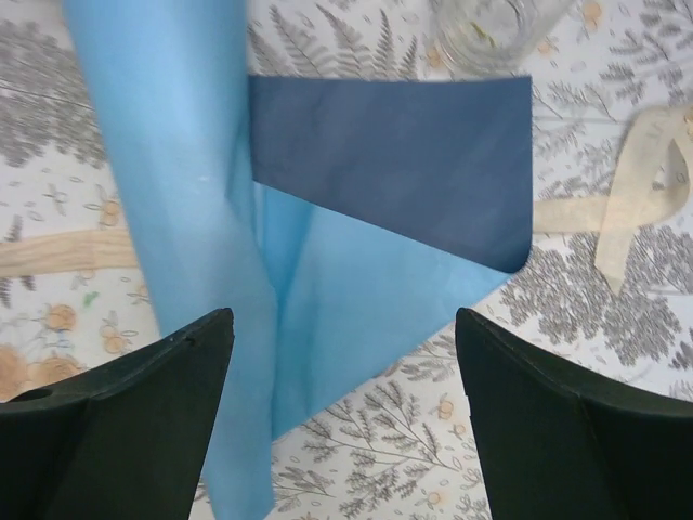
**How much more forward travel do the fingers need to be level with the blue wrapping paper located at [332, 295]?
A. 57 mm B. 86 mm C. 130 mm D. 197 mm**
B

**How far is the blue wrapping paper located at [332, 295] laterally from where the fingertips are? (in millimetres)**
8 mm left

